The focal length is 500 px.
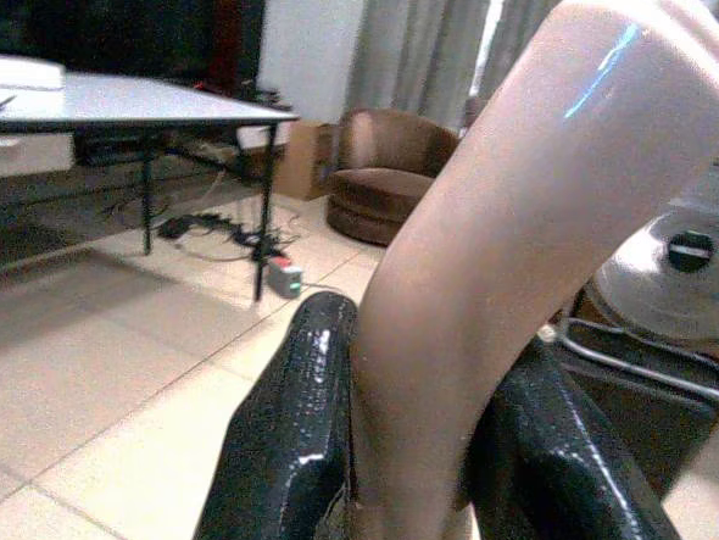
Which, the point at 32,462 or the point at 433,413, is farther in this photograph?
the point at 32,462

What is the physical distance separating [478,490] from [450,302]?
2.8 cm

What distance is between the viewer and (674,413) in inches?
38.98

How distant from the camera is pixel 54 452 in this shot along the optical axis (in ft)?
3.08

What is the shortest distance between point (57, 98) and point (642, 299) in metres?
1.30

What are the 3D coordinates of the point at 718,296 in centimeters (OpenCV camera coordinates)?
(72.4, 5.4, 99.3)

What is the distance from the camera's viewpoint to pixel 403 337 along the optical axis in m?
0.06

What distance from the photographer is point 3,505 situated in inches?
33.22

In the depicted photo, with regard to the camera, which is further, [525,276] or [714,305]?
[714,305]

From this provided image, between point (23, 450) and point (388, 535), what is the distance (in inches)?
43.76

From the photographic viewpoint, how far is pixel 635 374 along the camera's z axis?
1.04 m

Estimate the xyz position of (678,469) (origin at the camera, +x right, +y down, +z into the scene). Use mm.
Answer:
(656, 412, 1016)

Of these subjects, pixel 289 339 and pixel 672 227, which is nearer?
pixel 289 339

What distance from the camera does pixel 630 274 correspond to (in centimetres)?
105.9

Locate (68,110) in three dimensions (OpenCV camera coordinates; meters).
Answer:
(-0.547, -0.300, 0.920)

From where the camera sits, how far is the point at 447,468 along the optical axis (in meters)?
0.07

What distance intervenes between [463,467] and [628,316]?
1.14 m

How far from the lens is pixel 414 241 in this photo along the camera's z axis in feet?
0.21

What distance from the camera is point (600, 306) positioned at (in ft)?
3.57

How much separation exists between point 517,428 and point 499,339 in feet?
0.04
